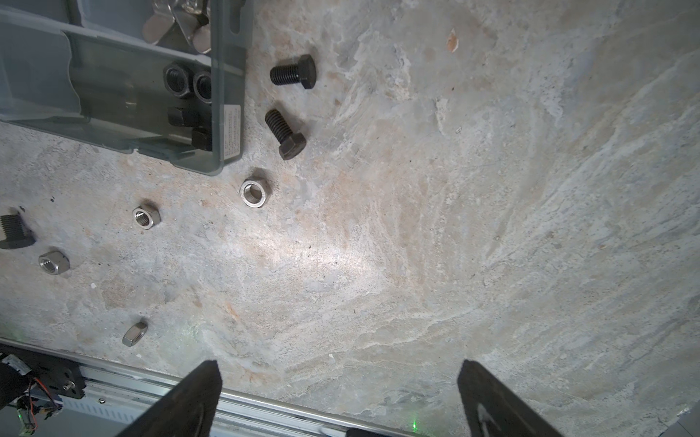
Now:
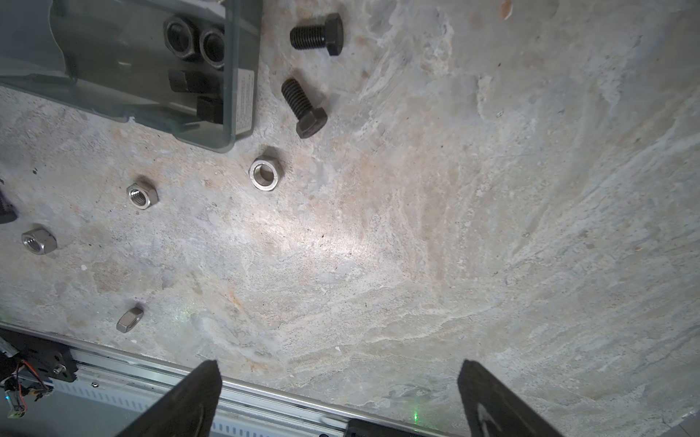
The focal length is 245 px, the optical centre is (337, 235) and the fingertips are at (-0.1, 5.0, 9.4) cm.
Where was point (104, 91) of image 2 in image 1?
[113, 127]
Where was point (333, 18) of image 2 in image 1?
[305, 58]
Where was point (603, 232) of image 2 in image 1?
[568, 233]
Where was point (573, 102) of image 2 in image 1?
[522, 117]
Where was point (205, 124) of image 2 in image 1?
[199, 151]
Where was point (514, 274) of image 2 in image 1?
[491, 275]
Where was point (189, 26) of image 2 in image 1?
[185, 70]
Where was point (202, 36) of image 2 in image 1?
[196, 78]
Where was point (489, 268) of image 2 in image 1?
[466, 271]
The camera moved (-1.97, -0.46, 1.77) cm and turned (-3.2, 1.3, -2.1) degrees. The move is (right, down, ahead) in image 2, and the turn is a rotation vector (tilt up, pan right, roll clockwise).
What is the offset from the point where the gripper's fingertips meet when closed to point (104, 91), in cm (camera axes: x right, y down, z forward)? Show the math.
Same point in image 1: (113, 127)
Lens distortion: small
Corrected for the turn = (113, 127) rotated by (3.2, -1.3, 2.1) degrees = (101, 99)
Shift in y = 99 − 91 = 8 px, too small to triangulate
Depth ≈ 19.2 cm
Right of the camera ≈ -18.2 cm
Down from the camera ≈ -10.6 cm
Offset = (right, down, depth) − fingertips = (-18.2, -10.6, 19.2) − (-0.1, 5.0, 9.4) = (-18.1, -15.6, 9.8) cm
Is that point where the fingertips would close? no
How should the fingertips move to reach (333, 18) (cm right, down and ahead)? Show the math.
Same point in image 1: (305, 58)
Lens distortion: small
Corrected for the turn = (305, 58) rotated by (3.2, -1.3, 2.1) degrees = (305, 34)
Shift in x = 305 − 333 = -28 px
Pixels from centre = 305 − 337 = -32 px
Depth = (focal length × move right − pixels from centre × move ahead) ÷ shift = (245 × (-1.97) − (-32) × 1.77) ÷ (-28) = (-482.65 − (-56.64)) ÷ (-28) = -426.01 ÷ (-28) = 15.2 cm
Right of the camera ≈ -0.2 cm
Down from the camera ≈ -12.6 cm
Offset = (right, down, depth) − fingertips = (-0.2, -12.6, 15.2) − (-0.1, 5.0, 9.4) = (-0.1, -17.6, 5.8) cm
Is that point where the fingertips would close? no
